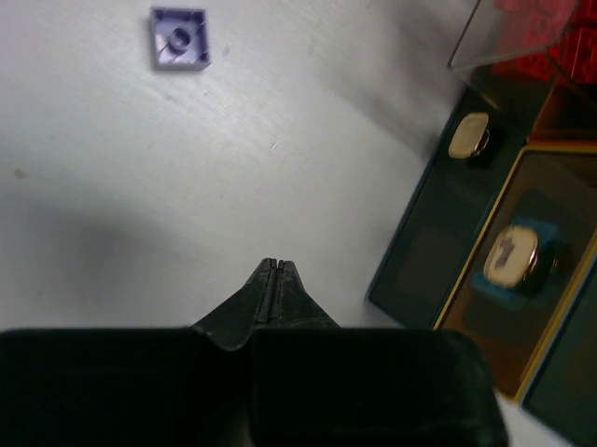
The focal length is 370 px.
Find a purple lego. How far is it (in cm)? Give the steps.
Position in the image: (179, 30)
Opposite edges: (153, 38), (207, 38)
Size in pixels = 207 - 153 = 54 px
Real size ≈ 3.2 cm
Depth = focal length × real size / size in pixels = 370 × 3.2 / 54 = 21.9 cm
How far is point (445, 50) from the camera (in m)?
0.321
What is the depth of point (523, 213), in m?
0.248
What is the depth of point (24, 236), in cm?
22.9
